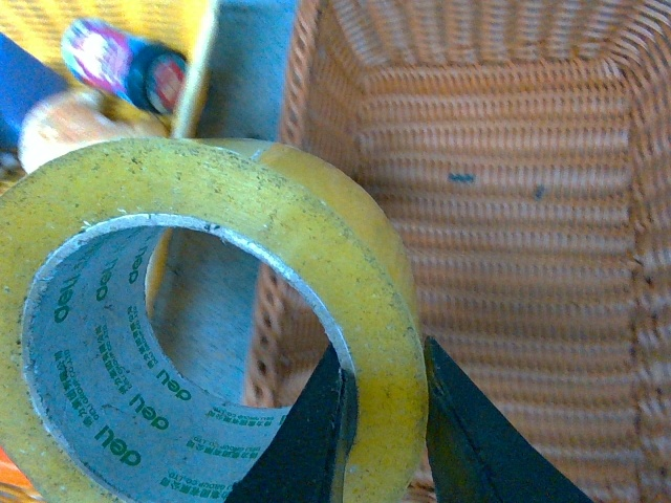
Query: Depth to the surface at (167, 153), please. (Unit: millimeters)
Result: That's 77 mm.
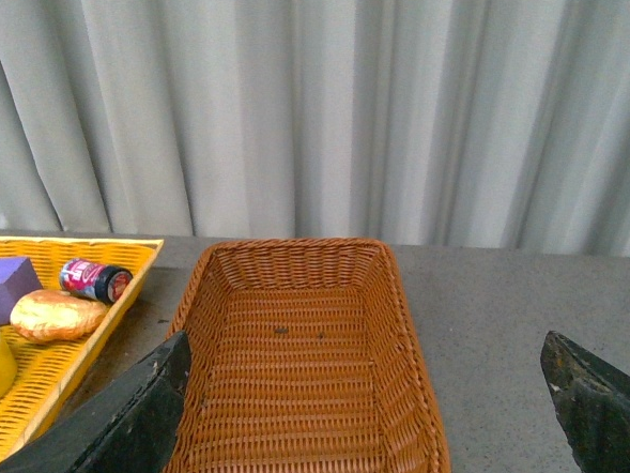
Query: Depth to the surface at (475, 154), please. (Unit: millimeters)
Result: That's 655 mm.
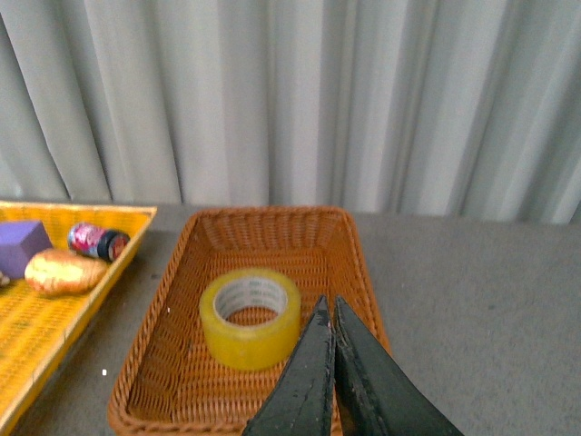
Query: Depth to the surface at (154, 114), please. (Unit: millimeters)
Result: That's 615 mm.
